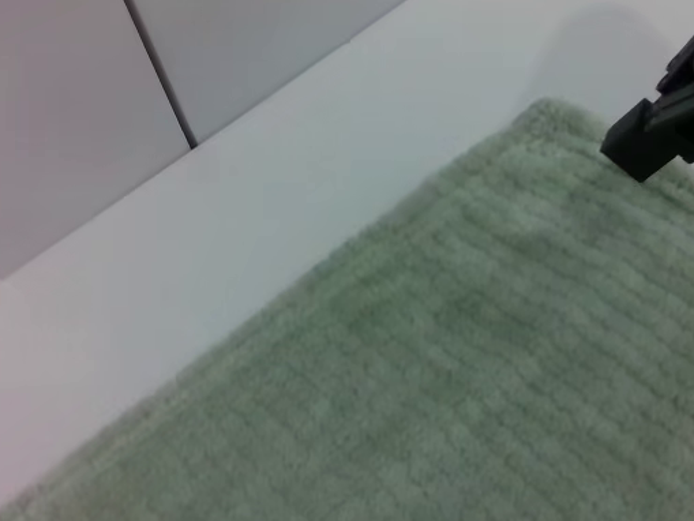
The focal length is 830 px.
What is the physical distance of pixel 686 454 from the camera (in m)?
0.272

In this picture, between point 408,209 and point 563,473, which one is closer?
point 563,473

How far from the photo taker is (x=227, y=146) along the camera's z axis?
414 millimetres

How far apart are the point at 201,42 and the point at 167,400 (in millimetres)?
170

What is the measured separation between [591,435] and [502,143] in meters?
0.142

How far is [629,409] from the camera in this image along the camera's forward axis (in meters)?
0.284

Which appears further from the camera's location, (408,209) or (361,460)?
(408,209)

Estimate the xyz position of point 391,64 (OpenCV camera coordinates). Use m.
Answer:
(0.023, -0.100, 0.429)

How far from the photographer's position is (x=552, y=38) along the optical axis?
0.417 meters

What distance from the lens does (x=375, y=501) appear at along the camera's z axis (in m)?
0.279

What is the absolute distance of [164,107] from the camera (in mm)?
396

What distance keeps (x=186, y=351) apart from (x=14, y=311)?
90 mm

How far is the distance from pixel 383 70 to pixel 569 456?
0.228 metres

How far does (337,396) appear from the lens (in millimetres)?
308

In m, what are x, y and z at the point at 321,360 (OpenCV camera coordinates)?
(-0.010, 0.039, 0.319)

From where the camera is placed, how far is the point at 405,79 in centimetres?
41.9

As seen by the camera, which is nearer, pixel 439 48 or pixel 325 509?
pixel 325 509

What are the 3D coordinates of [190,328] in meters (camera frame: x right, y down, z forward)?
(-0.065, 0.028, 0.345)

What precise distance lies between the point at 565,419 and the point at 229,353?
13.1cm

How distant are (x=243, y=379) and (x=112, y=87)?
148mm

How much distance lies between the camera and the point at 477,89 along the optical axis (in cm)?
40.4
